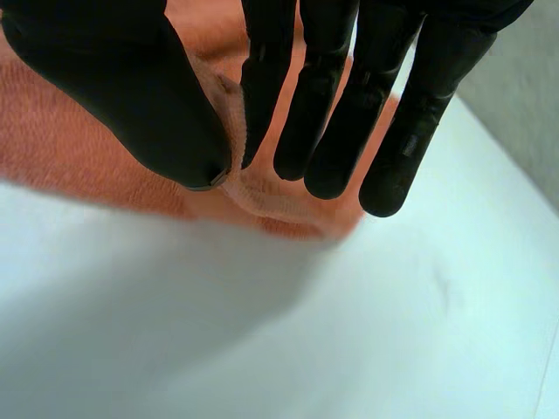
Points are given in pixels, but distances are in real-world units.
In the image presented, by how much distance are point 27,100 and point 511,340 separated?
0.368 metres

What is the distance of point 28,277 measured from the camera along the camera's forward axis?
5.20 inches

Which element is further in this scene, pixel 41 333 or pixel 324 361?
pixel 324 361

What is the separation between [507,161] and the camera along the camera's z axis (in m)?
0.529

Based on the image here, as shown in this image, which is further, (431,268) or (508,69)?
(508,69)

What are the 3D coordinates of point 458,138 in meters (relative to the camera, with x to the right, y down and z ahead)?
(0.244, -0.092, 0.460)

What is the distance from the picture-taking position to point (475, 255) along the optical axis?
1.039 ft

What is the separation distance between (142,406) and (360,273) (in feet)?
0.485

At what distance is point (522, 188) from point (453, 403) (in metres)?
0.415

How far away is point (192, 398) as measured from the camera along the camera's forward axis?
13.8 cm

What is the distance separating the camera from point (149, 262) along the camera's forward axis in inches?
6.29

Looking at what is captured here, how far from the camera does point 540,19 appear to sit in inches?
18.73

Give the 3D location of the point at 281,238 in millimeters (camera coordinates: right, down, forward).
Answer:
(3, 19, 208)

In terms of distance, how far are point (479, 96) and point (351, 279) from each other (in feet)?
1.601

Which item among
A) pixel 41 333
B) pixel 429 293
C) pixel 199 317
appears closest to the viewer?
pixel 41 333

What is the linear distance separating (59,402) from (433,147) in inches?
15.88

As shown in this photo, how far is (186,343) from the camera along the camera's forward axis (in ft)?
0.488

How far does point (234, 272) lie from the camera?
0.180 metres

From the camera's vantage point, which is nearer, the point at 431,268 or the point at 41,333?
the point at 41,333

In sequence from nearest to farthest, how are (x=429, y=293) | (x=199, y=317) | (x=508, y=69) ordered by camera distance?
(x=199, y=317) → (x=429, y=293) → (x=508, y=69)

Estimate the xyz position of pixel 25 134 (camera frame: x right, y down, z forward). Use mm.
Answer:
(-119, -34, 161)

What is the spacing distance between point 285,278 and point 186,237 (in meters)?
0.060

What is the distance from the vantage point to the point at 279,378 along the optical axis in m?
0.162
